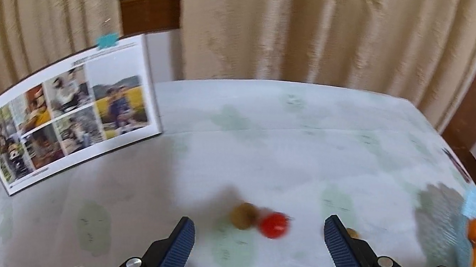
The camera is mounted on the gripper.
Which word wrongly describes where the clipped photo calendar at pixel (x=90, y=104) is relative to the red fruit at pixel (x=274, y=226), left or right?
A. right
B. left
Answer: A
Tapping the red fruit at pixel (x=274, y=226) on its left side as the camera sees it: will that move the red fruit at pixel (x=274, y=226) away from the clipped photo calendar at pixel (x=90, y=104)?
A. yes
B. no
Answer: A
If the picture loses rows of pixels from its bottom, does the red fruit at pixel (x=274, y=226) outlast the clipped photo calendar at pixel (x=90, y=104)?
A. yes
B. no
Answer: B
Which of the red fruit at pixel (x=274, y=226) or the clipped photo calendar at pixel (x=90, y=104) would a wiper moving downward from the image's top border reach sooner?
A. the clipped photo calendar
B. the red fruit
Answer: A
